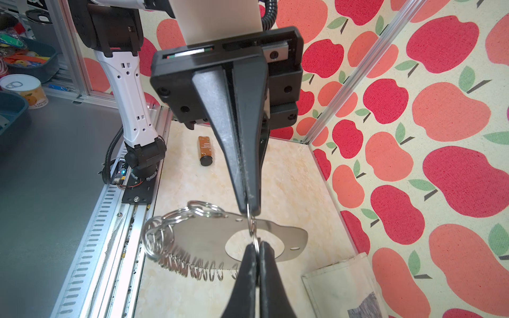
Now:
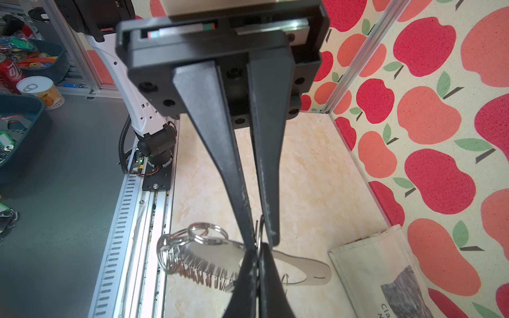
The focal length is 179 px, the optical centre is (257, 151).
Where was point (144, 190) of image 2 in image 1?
[123, 202]
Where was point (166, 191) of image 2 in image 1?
[147, 206]
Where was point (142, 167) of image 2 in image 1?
[124, 178]
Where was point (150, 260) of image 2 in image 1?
[121, 277]
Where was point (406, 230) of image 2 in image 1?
[371, 258]
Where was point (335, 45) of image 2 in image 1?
[316, 88]
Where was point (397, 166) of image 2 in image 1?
[364, 198]
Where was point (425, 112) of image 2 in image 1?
[386, 154]
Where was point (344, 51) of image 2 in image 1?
[324, 94]
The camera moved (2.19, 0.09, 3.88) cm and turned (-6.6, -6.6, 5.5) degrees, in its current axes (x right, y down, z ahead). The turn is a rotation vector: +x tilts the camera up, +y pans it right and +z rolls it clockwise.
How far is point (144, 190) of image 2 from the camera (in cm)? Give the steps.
In image 1: (123, 202)
Lens distortion: small
Without the rotation = (123, 202) rotated by (6.6, 6.6, -5.5) degrees = (160, 188)
Parallax in x = 160 - 144 = 16 px
Pixels from centre = 160 - 257 = -97 px
Depth = (focal length × move right - pixels from centre × move ahead) / parallax = (179 × 2.19 - (-97) × 3.88) / 16 = (392.01 - (-376.36)) / 16 = 768.37 / 16 = 48.0 cm
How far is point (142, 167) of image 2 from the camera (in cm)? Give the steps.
In image 1: (124, 178)
Lens distortion: small
Without the rotation = (124, 178) rotated by (6.6, 6.6, -5.5) degrees = (157, 167)
Parallax in x = 157 - 142 = 15 px
Pixels from centre = 157 - 257 = -100 px
Depth = (focal length × move right - pixels from centre × move ahead) / parallax = (179 × 2.19 - (-100) × 3.88) / 15 = (392.01 - (-388)) / 15 = 780.01 / 15 = 52.0 cm
